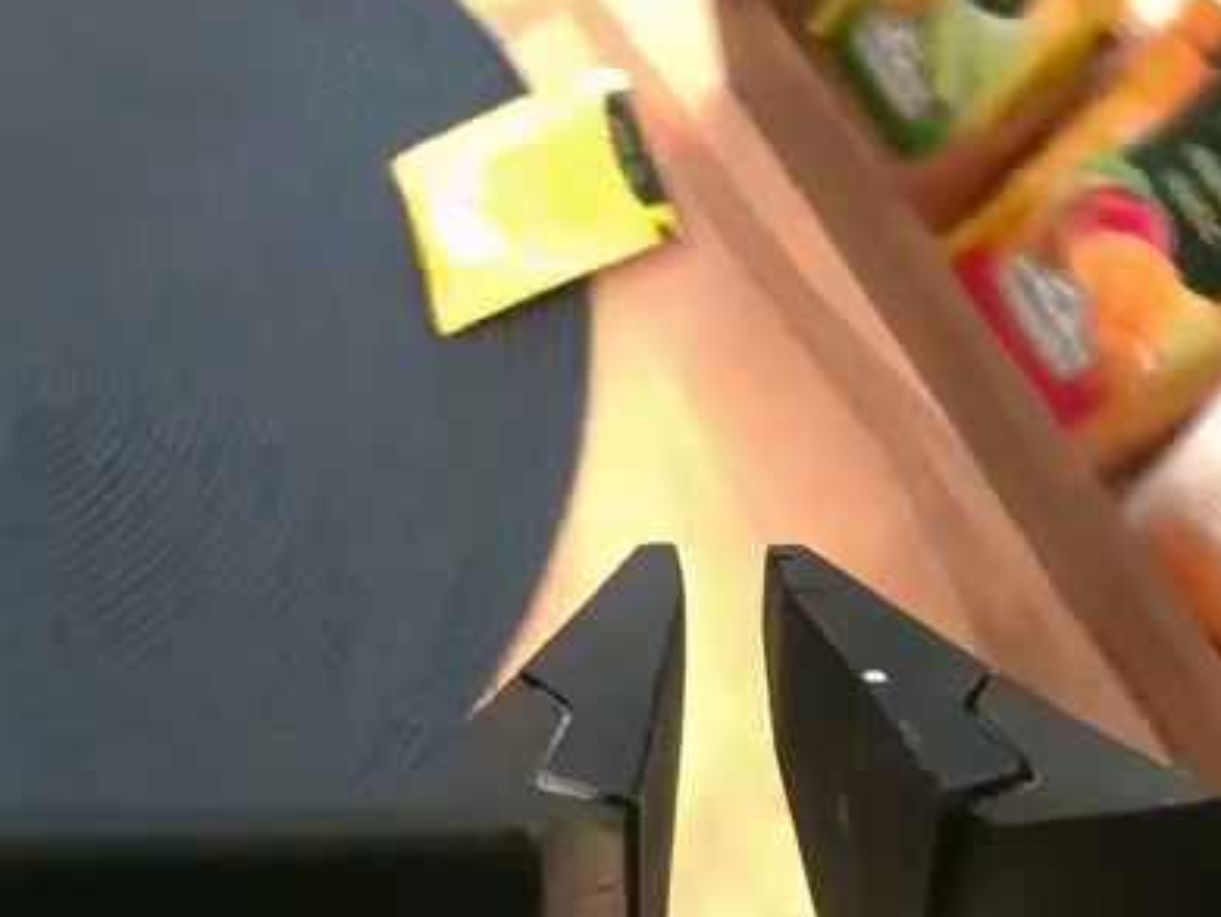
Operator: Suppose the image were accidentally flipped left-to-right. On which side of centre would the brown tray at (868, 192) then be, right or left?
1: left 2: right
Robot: 1
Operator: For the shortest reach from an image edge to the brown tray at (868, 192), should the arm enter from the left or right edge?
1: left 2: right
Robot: 2
